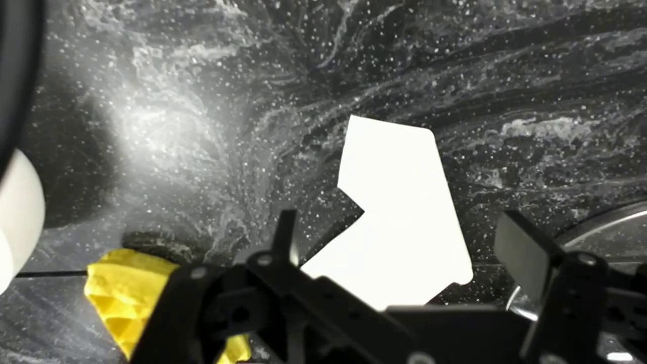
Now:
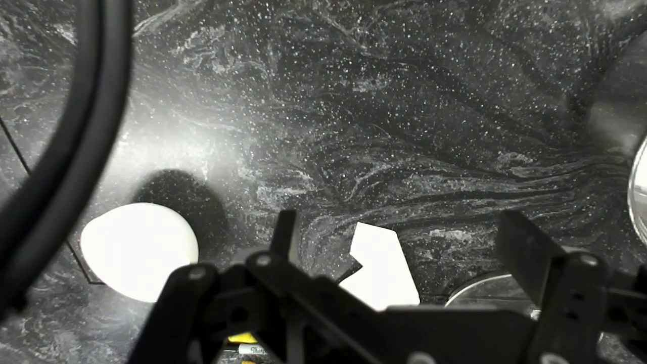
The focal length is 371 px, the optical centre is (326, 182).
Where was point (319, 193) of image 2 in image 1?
[265, 52]
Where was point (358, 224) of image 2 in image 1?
[351, 122]
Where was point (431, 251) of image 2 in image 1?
[501, 171]
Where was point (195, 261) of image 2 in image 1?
[29, 220]
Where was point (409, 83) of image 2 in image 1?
out of view
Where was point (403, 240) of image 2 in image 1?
[445, 152]
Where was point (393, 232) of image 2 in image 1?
[427, 134]
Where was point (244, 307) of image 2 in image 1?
on the gripper
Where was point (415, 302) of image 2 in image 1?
[464, 277]
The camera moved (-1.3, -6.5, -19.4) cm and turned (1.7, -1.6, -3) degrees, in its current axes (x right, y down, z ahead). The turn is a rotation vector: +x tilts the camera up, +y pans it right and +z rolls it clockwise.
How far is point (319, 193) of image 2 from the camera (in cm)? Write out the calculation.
Match in image 1: (265, 52)
Lens distortion: small
Without the rotation = (265, 52) rotated by (-1.7, 1.6, 3) degrees = (283, 62)
Parallax in y = 62 - 193 = -131 px
Pixels from centre = 62 - 182 = -120 px
Depth = (focal length * move down - pixels from centre * move ahead) / parallax = (371 * (-6.5) - (-120) * (-19.4)) / (-131) = (-2411.5 - 2328) / (-131) = -4739.5 / (-131) = 36.2 cm
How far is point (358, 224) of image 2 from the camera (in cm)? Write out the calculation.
Match in image 1: (351, 122)
Lens distortion: small
Without the rotation = (351, 122) rotated by (-1.7, 1.6, 3) degrees = (364, 135)
Parallax in y = 135 - 224 = -89 px
Pixels from centre = 135 - 182 = -47 px
Depth = (focal length * move down - pixels from centre * move ahead) / parallax = (371 * (-6.5) - (-47) * (-19.4)) / (-89) = (-2411.5 - 911.8) / (-89) = -3323.3 / (-89) = 37.3 cm
